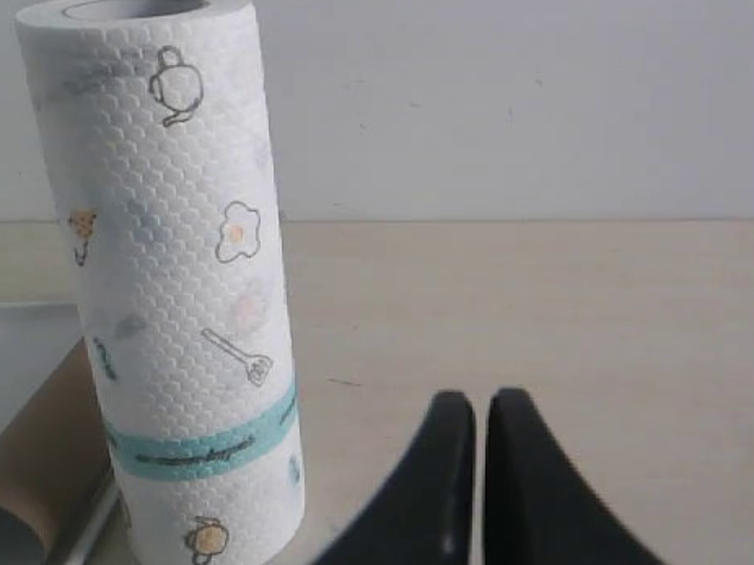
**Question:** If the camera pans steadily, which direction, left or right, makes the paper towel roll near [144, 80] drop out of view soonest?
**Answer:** right

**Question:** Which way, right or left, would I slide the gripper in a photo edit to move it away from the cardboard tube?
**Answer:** right

